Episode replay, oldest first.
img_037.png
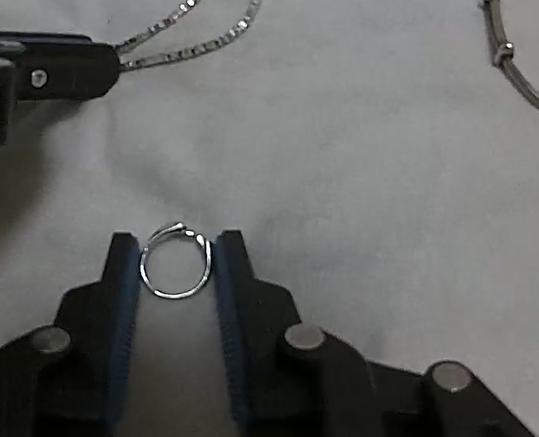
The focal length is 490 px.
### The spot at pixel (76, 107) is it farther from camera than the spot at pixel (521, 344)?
Yes.

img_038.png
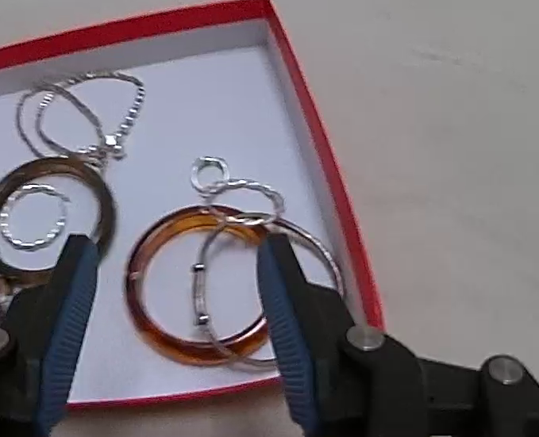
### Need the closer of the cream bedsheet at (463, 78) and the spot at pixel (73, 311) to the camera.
The spot at pixel (73, 311).

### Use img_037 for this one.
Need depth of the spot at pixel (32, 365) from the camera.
About 0.070 m.

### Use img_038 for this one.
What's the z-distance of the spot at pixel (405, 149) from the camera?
About 0.259 m.

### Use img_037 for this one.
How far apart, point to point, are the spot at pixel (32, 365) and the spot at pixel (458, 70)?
About 0.123 m.

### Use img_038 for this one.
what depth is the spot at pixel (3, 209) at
About 0.236 m.

